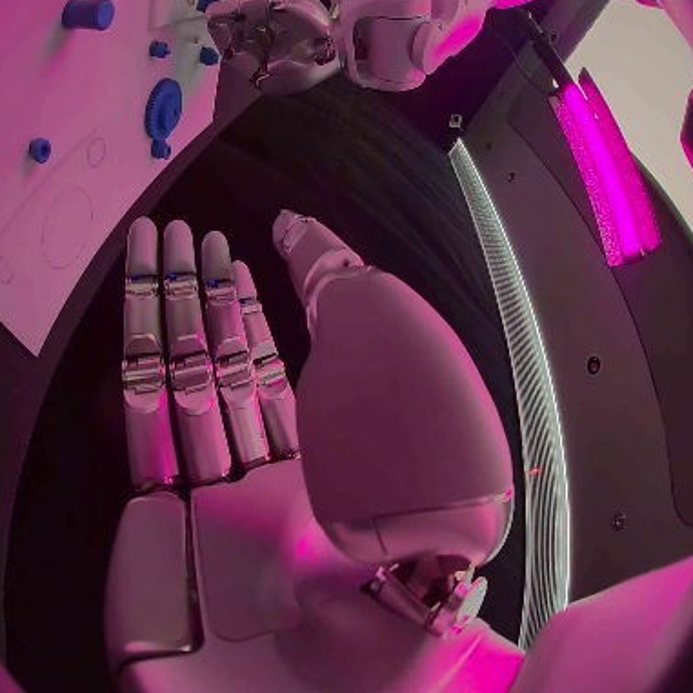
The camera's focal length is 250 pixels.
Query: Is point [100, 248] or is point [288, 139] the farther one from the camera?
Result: Point [288, 139]
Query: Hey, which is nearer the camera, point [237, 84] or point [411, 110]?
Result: Point [237, 84]
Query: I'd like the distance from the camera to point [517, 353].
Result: Approx. 1277 mm
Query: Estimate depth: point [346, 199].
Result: Approx. 935 mm
